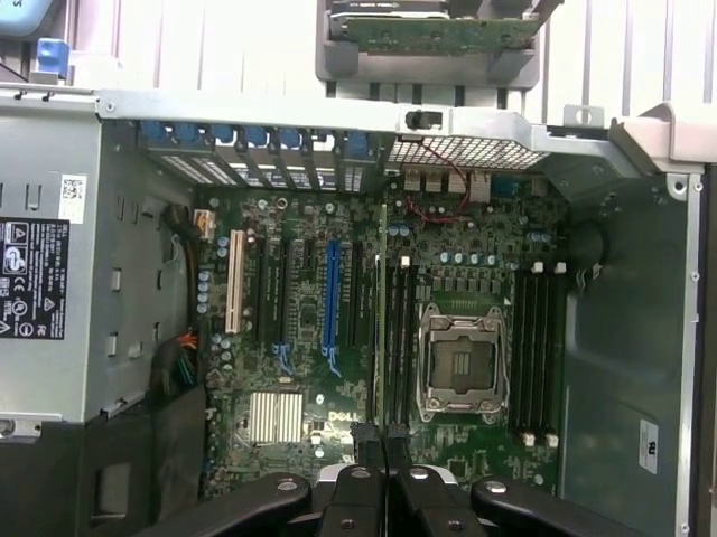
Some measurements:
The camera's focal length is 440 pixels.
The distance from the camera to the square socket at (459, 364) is 385 mm.
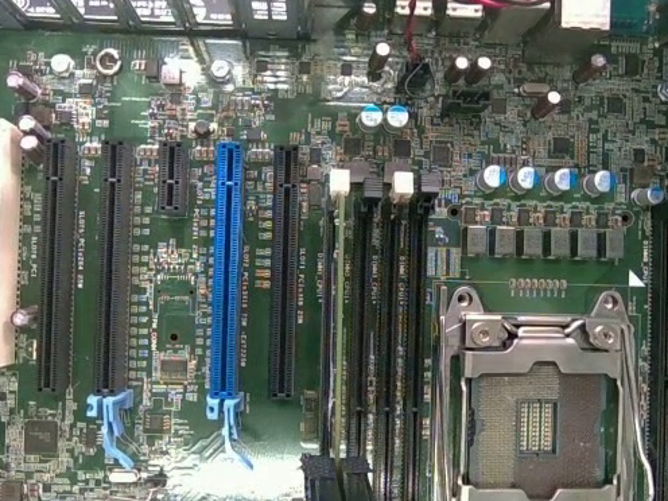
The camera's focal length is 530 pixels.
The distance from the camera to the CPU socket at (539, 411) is 198 mm.
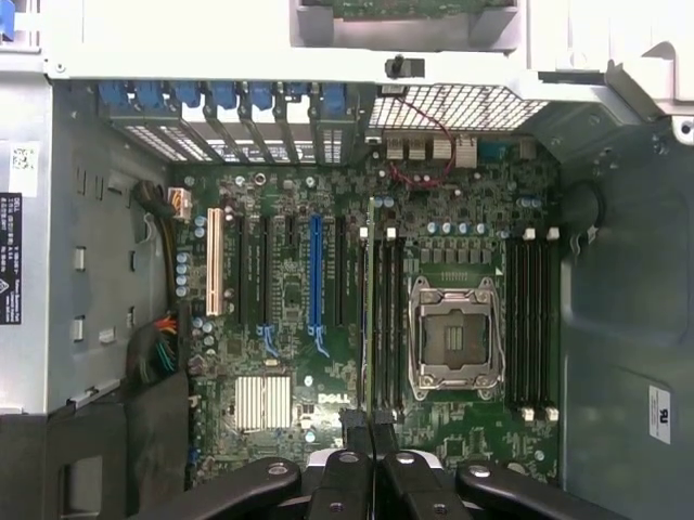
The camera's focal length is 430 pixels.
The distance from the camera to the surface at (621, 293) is 290 mm.
